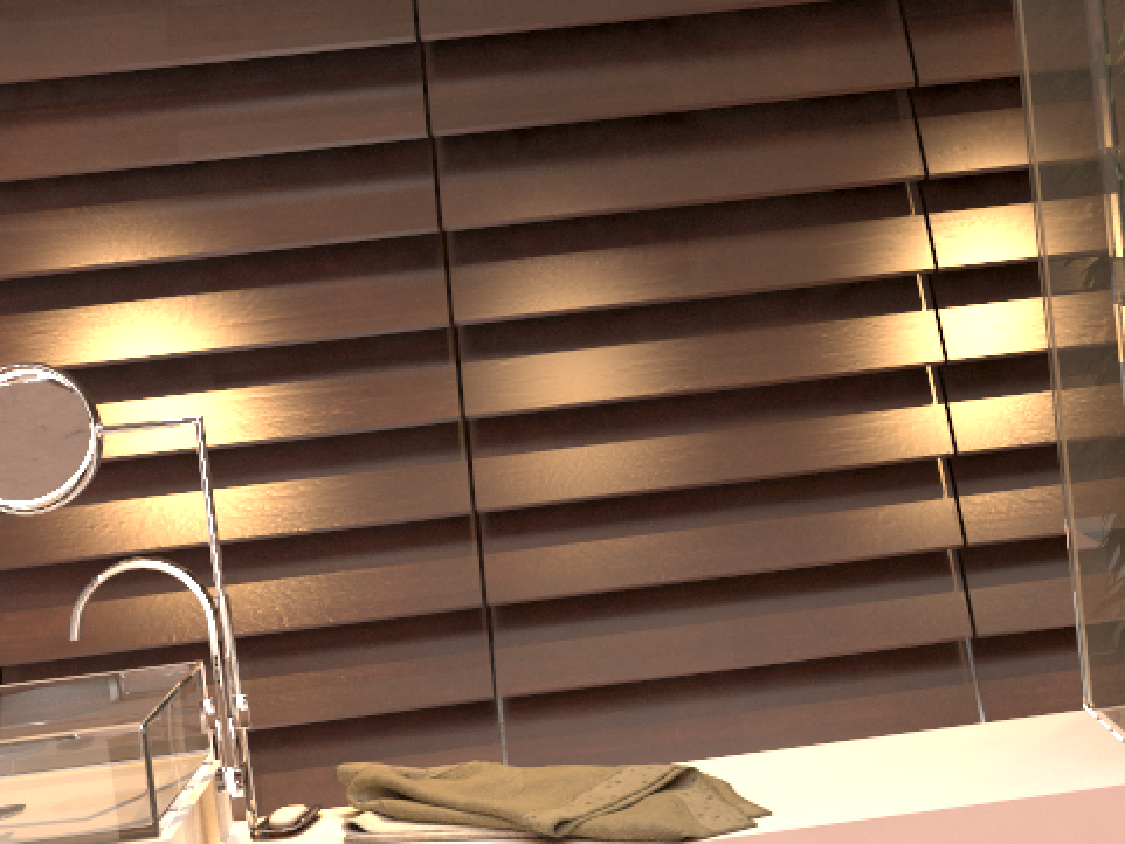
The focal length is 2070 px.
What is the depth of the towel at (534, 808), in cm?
243.2
